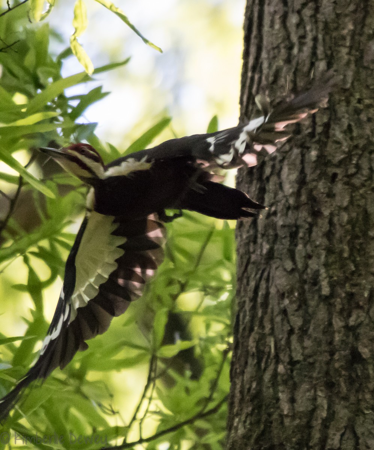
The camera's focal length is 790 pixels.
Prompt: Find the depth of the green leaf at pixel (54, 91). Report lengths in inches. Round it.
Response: 50 inches, roughly.

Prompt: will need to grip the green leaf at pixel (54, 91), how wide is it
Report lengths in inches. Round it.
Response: It measures about 1 inch.

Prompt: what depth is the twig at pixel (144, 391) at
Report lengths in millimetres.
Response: The depth is 1456 millimetres.

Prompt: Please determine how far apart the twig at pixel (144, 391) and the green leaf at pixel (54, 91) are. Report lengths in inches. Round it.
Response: Roughly 22 inches.

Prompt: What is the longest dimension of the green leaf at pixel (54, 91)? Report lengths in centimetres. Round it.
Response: I'd put the green leaf at pixel (54, 91) at 11 centimetres.

